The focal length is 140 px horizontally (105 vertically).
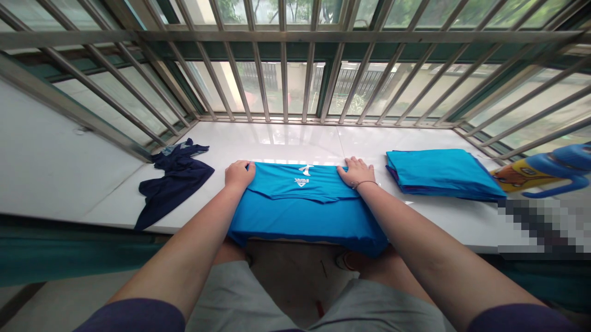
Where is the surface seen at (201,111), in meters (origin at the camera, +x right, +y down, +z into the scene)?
(-0.526, -0.386, 0.836)

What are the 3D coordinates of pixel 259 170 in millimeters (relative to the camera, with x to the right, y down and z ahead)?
(-117, 46, 532)

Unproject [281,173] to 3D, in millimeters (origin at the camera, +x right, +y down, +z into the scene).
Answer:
(-38, 60, 532)

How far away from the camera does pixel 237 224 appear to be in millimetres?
407

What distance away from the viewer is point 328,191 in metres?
0.476

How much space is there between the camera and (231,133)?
2.794ft

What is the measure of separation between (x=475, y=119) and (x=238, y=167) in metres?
1.191

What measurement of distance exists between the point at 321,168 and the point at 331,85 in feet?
1.547

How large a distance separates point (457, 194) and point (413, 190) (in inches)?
5.08

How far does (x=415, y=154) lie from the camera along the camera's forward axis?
0.548 meters

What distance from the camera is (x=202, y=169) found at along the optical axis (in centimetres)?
51.3

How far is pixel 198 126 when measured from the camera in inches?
32.19

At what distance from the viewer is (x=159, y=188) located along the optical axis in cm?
47.3

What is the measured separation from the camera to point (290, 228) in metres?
0.401

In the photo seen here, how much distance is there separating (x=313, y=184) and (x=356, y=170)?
16.4 cm

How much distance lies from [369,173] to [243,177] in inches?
16.66

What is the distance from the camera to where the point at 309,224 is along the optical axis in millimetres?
407

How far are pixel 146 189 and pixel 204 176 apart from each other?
0.178 m
